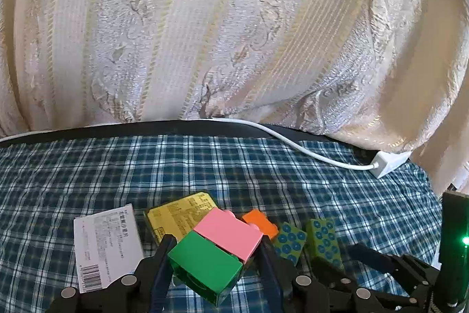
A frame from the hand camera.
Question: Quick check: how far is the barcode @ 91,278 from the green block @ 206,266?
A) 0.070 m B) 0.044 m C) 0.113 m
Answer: C

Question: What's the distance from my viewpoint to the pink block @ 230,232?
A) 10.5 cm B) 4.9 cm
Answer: A

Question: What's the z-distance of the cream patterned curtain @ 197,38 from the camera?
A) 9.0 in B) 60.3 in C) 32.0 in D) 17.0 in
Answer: A

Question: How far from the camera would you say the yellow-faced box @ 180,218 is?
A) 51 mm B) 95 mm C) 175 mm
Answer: C

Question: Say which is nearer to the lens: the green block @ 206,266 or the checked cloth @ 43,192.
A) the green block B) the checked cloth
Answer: A

